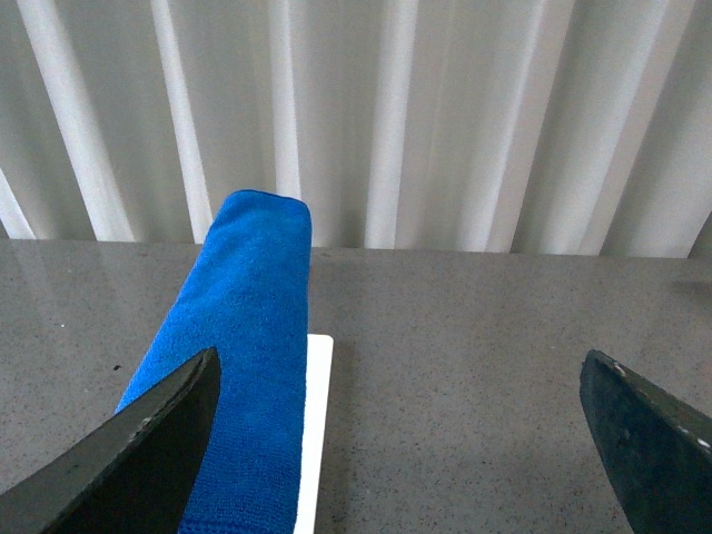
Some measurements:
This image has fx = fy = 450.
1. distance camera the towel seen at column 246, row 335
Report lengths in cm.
approx. 26.1 centimeters
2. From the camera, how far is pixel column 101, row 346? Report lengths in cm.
approx. 50.2 centimeters
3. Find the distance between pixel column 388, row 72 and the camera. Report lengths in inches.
approx. 22.4 inches
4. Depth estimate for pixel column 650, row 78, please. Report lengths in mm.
approx. 570 millimeters
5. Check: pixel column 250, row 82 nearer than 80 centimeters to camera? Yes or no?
yes
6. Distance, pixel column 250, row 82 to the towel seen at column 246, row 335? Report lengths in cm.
approx. 45.5 centimeters
